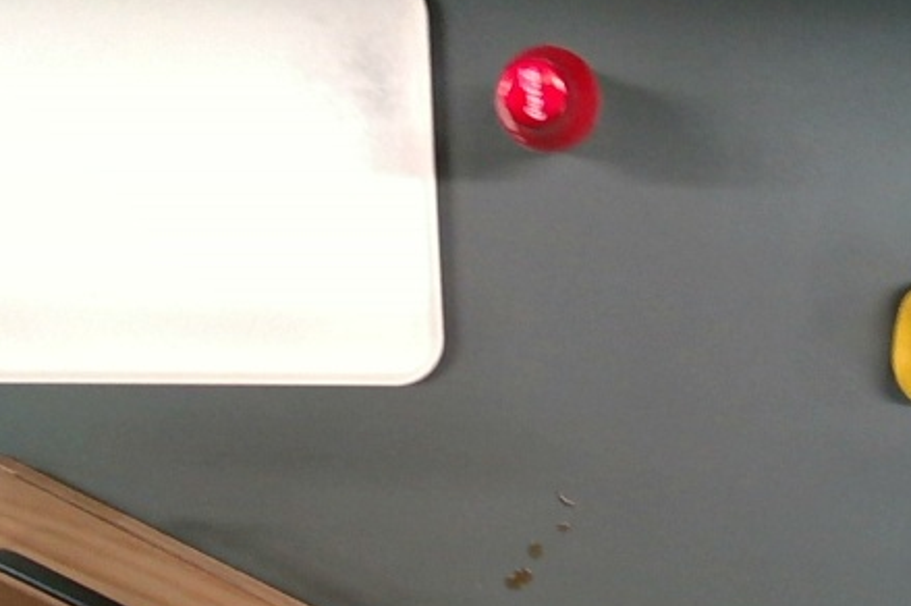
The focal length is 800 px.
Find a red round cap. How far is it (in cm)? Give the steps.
Location: (544, 98)
Edges: (511, 61), (585, 136)
Apparent span = sqrt((585 - 511)^2 + (136 - 61)^2) = 105 px
Real span: about 5.3 cm
Depth = focal length * real span / apparent span = 800 * 5.3 / 105 = 40.4 cm
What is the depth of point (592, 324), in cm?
52.9
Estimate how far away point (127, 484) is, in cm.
57.4
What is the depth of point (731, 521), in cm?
56.6
